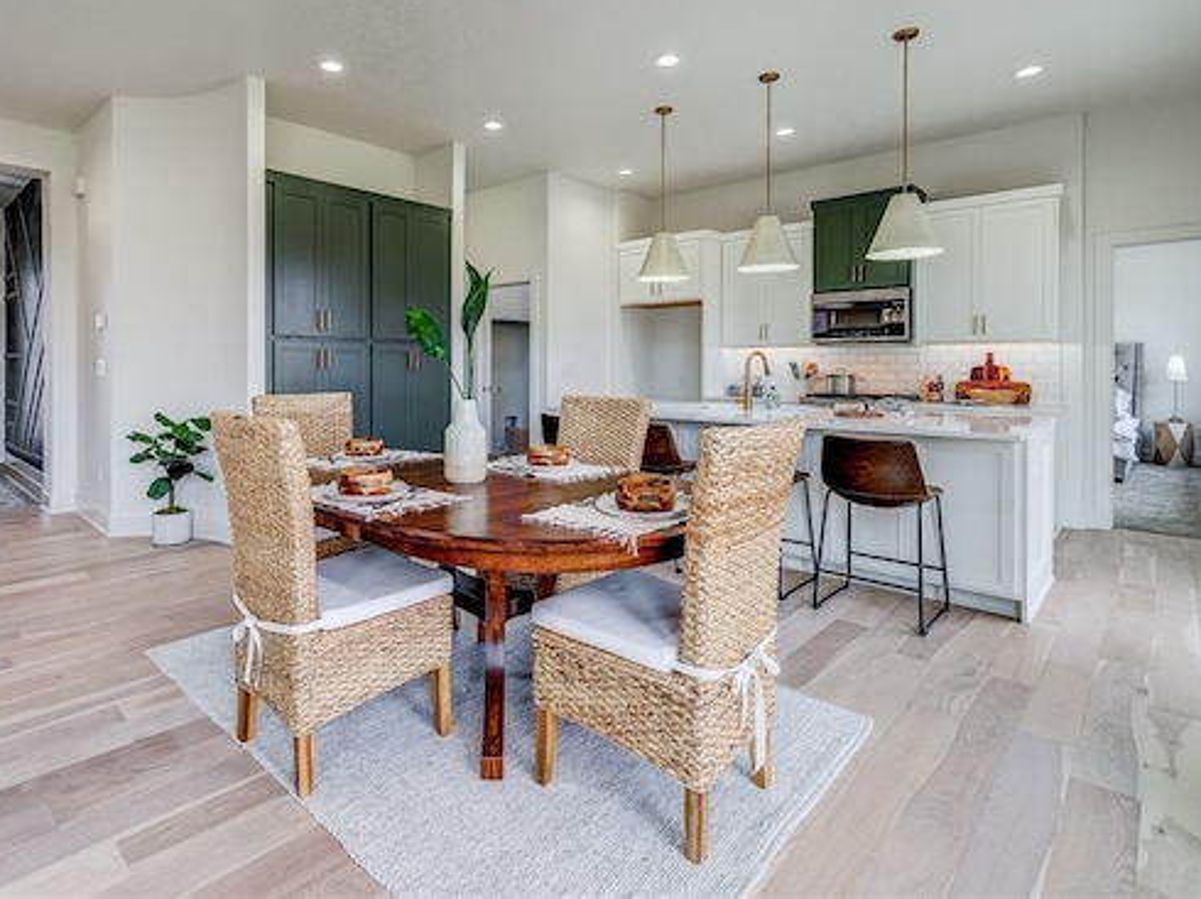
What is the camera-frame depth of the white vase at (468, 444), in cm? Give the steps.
Edges: (465, 397), (464, 485)
Actual size parallel to the image plane ≈ 30.4 cm
Size in the image = √((465 - 464)² + (485 - 397)²) = 88 px
Focal length ≈ 680 px
Depth = focal length × actual size / size in the image = 680 × 30.4 / 88 = 234.9 cm
